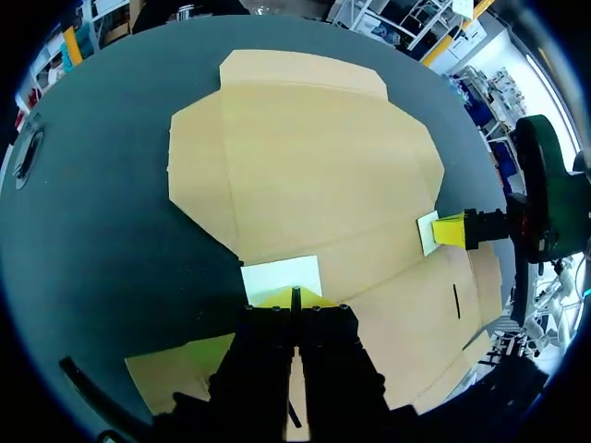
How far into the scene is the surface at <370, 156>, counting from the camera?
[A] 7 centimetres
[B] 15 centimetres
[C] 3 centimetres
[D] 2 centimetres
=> B
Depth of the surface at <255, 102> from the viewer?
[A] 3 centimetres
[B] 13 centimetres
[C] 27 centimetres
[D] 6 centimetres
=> B
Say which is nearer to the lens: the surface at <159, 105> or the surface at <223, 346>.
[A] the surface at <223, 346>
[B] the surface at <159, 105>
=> A
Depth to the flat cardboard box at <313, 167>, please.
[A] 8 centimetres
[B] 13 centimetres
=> B
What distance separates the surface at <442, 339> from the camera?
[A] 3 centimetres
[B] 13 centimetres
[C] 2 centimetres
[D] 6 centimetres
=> B
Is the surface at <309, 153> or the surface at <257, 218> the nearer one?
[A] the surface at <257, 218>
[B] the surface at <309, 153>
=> A
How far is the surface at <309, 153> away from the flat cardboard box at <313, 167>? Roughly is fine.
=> 1 centimetre.
